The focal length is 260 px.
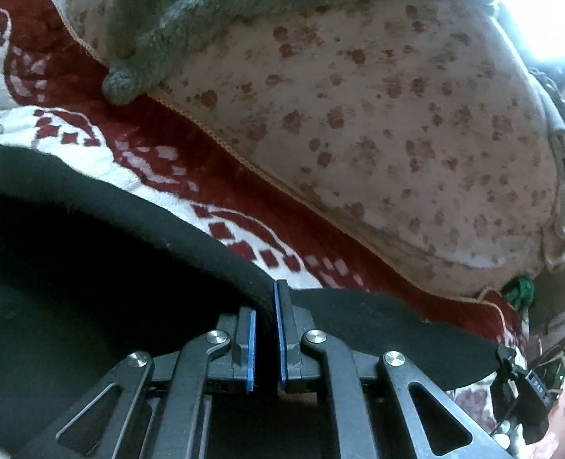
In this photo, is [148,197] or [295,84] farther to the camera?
[295,84]

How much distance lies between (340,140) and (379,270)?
0.706 feet

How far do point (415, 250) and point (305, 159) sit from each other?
257 mm

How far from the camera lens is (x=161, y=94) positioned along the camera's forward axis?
0.280 metres

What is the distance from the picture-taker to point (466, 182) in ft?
1.323

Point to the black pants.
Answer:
[58,288]

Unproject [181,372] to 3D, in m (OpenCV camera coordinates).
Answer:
(-0.028, 0.041, 0.061)

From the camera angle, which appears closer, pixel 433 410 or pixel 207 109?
pixel 433 410

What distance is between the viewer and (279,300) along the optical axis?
0.103m

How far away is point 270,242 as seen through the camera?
285 mm

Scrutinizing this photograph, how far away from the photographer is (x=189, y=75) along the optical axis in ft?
0.902

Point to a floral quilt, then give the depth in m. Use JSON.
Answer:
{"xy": [411, 114], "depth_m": 0.340}

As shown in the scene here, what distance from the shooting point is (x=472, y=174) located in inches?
15.65

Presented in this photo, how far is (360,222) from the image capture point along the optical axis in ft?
1.250

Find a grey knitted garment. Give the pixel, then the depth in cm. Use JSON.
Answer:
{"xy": [167, 55], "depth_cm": 23.7}

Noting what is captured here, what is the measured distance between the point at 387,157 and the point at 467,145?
19.4 cm

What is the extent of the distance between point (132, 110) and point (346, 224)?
34.5 centimetres

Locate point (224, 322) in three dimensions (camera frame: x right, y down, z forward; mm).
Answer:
(-22, 36, 91)

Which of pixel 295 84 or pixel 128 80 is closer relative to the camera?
pixel 128 80

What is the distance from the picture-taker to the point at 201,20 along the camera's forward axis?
0.714 ft
